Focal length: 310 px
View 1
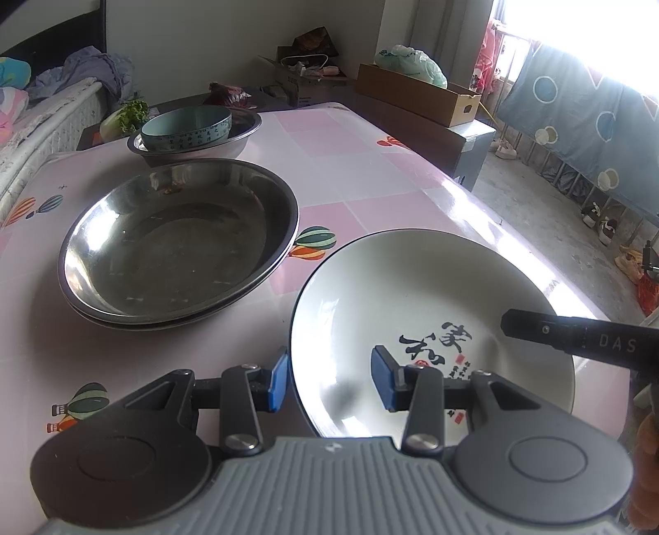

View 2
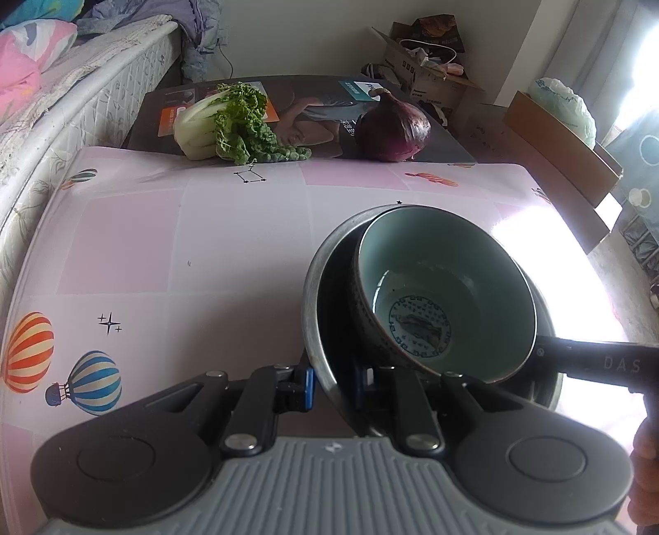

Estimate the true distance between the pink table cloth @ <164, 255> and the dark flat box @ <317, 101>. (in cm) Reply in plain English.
My estimate is 41.4 cm.
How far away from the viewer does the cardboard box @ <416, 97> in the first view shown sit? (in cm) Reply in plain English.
It's 83.2 cm away.
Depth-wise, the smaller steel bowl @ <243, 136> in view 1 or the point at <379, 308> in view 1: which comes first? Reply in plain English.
That would be the point at <379, 308> in view 1.
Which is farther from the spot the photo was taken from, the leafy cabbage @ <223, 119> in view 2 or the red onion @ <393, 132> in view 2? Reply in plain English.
That would be the red onion.
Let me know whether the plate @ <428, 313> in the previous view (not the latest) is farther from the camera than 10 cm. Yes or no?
Yes.
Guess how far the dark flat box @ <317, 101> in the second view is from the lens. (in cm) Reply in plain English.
Estimated at 47.0 cm.
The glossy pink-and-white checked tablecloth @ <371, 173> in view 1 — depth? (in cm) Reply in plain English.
Approximately 35.3 cm.
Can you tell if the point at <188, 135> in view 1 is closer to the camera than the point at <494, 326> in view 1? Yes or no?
No.
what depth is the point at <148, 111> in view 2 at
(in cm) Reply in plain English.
About 38.7 cm from the camera.
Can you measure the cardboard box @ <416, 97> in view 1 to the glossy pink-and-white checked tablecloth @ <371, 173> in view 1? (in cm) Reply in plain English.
That's roughly 69.9 cm.
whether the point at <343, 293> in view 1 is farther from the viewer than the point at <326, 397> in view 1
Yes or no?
Yes.
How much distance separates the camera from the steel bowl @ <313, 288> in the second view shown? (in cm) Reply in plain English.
That's 14.1 cm.
